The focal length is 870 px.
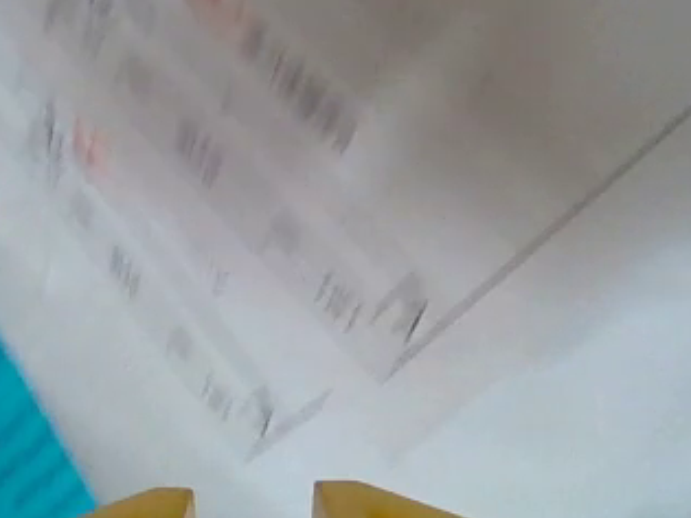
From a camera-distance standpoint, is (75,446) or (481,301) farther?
(75,446)

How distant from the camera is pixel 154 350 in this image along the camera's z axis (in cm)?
15.7

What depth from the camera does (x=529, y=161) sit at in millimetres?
122

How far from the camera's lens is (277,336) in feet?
0.479

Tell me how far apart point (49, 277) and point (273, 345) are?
4.9 cm

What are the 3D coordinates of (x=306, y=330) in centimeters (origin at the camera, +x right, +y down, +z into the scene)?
(-0.7, 1.2, 14.4)

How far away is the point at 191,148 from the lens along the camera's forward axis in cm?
14.2

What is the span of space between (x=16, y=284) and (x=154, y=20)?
2.48 inches

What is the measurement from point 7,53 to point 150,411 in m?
0.072

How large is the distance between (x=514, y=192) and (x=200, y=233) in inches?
2.08

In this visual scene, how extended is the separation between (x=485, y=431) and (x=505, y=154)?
0.140ft

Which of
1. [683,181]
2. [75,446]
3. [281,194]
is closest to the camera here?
[683,181]

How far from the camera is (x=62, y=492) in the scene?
0.587 ft

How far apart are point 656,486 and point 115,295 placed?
0.094 metres

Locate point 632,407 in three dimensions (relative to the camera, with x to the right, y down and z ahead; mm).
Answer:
(39, 20, 127)

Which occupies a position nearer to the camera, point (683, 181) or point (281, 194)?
point (683, 181)

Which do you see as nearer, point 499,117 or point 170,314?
point 499,117

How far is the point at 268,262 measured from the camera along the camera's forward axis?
143 mm

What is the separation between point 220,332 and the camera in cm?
15.0

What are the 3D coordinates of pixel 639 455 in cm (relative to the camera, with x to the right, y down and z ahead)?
(4.1, 2.7, 12.8)

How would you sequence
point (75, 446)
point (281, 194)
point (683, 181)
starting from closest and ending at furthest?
point (683, 181), point (281, 194), point (75, 446)

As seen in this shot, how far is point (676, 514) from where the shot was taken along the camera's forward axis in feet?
0.423

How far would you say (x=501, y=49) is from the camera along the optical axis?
11.9 cm
